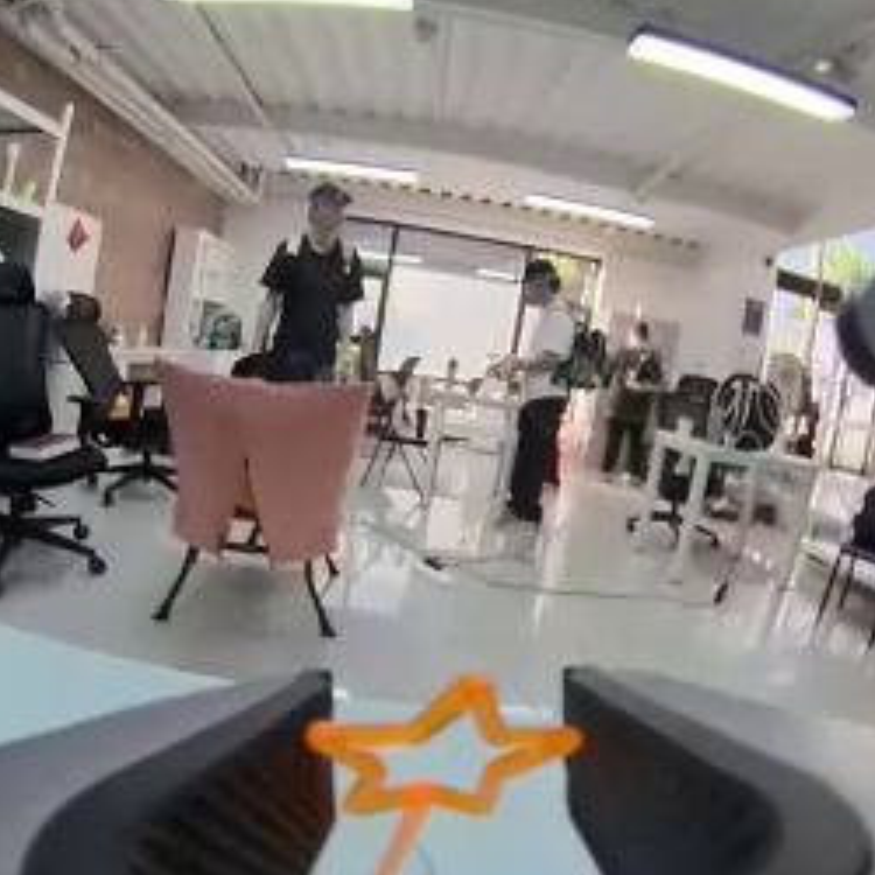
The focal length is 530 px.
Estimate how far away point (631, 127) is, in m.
3.365
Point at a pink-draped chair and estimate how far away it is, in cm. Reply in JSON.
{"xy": [267, 463], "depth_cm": 146.0}
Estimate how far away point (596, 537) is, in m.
3.225
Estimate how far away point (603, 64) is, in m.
2.691
